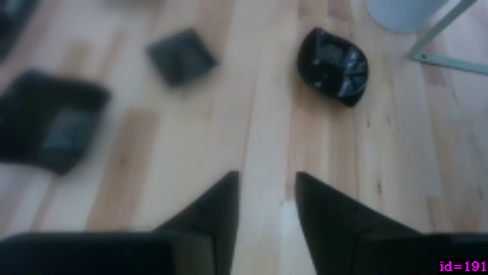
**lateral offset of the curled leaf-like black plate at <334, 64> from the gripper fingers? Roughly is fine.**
10 cm right.

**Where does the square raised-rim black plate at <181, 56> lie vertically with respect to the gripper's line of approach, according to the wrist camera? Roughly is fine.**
5 cm up.

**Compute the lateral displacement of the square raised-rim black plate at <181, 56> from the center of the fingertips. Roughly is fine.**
8 cm left.

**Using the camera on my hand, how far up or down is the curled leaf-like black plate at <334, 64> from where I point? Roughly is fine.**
4 cm up.

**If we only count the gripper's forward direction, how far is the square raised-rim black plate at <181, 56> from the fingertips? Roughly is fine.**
Approximately 21 cm.

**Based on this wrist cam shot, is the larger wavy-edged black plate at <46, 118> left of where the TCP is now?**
Yes.

